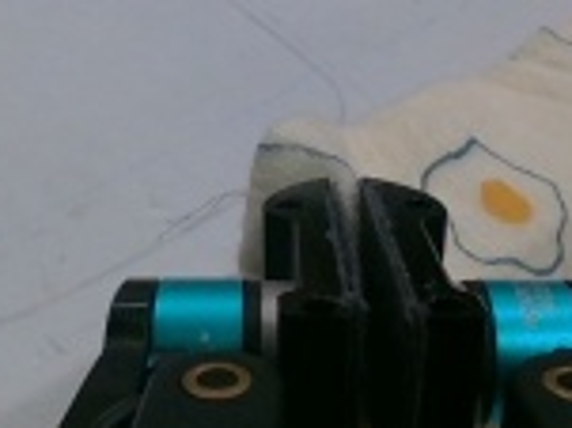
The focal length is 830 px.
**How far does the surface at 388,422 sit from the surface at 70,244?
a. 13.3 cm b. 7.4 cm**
a. 13.3 cm

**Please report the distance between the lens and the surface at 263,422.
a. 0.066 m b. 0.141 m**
a. 0.066 m

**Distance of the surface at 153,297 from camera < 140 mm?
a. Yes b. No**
a. Yes

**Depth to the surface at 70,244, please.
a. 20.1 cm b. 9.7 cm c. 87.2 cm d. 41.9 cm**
a. 20.1 cm

